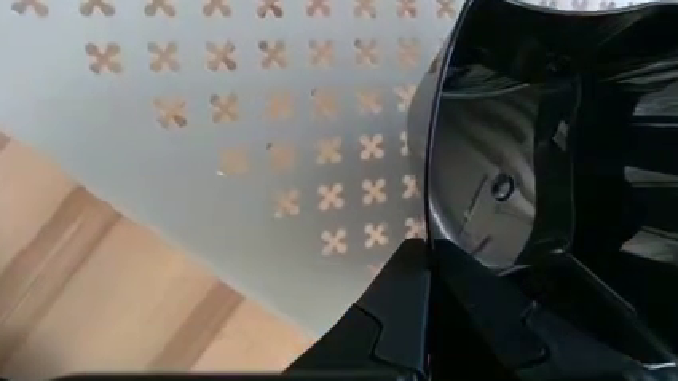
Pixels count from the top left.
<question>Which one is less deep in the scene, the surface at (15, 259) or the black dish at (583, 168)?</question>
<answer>The black dish at (583, 168)</answer>
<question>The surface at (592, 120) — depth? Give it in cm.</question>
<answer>About 14.0 cm</answer>
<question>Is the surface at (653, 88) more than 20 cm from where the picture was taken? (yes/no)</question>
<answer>No</answer>
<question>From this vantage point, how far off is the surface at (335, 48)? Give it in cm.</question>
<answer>About 12.2 cm</answer>
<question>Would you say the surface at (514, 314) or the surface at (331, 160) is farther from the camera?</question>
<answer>The surface at (331, 160)</answer>
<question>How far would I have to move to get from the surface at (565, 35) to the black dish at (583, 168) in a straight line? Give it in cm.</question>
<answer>About 4.0 cm</answer>
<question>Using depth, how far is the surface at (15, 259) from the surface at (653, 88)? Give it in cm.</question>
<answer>About 26.1 cm</answer>
